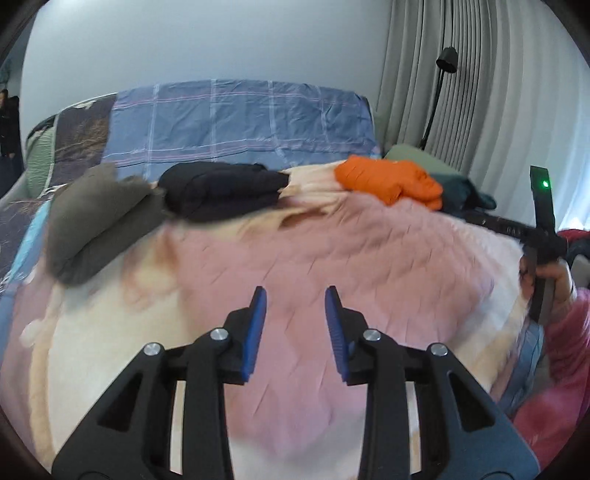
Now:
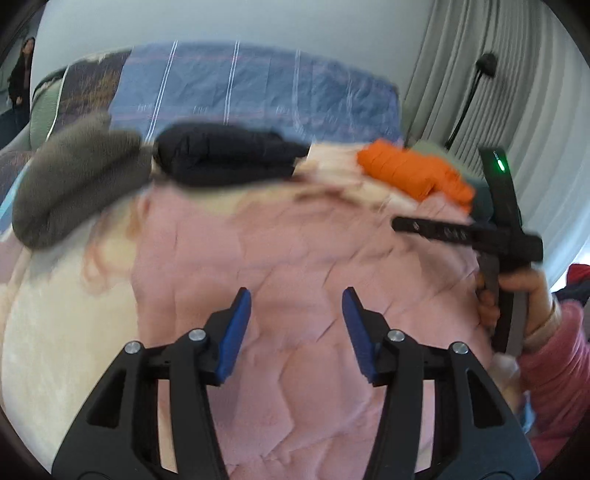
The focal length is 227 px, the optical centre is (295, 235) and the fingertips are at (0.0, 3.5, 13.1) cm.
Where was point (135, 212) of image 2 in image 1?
[157, 247]
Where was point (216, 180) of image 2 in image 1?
[219, 214]
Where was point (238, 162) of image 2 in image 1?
[233, 197]
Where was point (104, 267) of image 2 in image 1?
[142, 291]
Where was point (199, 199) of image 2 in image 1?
[208, 231]
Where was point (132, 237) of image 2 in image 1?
[160, 266]
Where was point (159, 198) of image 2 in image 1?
[175, 233]
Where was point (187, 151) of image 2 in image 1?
[192, 194]
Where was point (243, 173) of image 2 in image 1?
[239, 206]
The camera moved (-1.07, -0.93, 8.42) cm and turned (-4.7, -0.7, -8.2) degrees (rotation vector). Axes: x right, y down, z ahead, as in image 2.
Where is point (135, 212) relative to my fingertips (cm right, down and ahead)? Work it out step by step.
Match in image 1: (157, 247)
Lens distortion: too large to triangulate
Depth ≈ 25.1 cm
Right of the camera ≈ -21.8 cm
Down from the camera ≈ -3.0 cm
Offset = (right, down, depth) - fingertips = (-21.8, -3.0, 25.1) - (0.0, 3.5, 13.1) = (-21.8, -6.5, 12.0) cm
Between the fingers? no
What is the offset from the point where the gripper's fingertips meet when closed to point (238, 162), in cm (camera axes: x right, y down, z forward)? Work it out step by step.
Match in image 1: (233, 197)
Lens distortion: small
Corrected for the turn = (233, 197) rotated by (4.7, 0.7, 8.2) degrees = (242, 169)
Shift in y = 169 - 162 = 7 px, too small to triangulate
Depth ≈ 33.2 cm
Right of the camera ≈ -8.8 cm
Down from the camera ≈ -11.3 cm
Offset = (right, down, depth) - fingertips = (-8.8, -11.3, 33.2) - (0.0, 3.5, 13.1) = (-8.8, -14.8, 20.1) cm
Between the fingers? no
